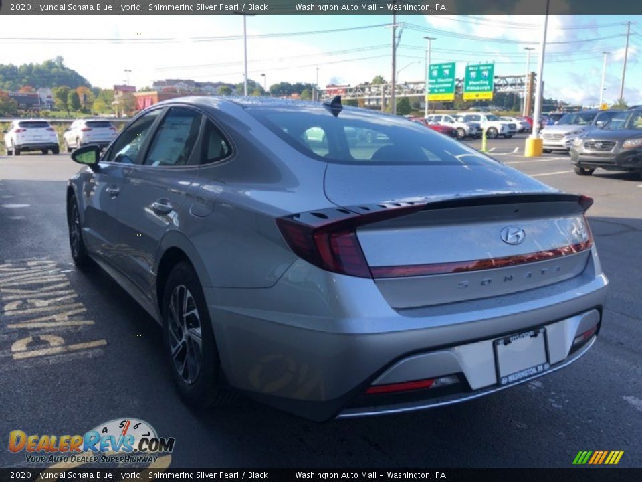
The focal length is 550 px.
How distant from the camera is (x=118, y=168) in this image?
408 cm

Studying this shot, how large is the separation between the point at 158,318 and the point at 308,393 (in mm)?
1464

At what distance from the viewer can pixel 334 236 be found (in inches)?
82.6

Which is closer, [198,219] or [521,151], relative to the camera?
[198,219]

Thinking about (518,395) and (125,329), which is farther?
(125,329)

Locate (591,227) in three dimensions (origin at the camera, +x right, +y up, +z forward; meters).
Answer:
(3.88, 0.20, 7.91)

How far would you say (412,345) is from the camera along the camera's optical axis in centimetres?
207

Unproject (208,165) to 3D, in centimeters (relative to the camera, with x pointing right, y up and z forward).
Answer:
(-60, 41, 296)

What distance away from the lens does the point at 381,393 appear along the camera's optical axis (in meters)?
2.12

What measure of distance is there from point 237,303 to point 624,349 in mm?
2881

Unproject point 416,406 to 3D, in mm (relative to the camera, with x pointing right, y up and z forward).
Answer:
(379, -653, 2178)

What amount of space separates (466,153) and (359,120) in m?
0.68

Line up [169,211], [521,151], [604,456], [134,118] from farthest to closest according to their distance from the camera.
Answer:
1. [521,151]
2. [134,118]
3. [169,211]
4. [604,456]

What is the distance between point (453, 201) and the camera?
7.34ft

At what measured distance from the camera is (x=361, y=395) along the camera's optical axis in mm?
2109

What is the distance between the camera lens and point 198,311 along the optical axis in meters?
2.69

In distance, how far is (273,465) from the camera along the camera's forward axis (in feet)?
8.11

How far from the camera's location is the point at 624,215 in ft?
29.1

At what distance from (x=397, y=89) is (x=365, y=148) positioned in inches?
2619

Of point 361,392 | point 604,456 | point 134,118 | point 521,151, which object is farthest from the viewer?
point 521,151

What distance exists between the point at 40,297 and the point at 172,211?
92.1 inches

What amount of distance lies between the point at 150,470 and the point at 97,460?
27 cm

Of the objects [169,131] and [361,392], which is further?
[169,131]
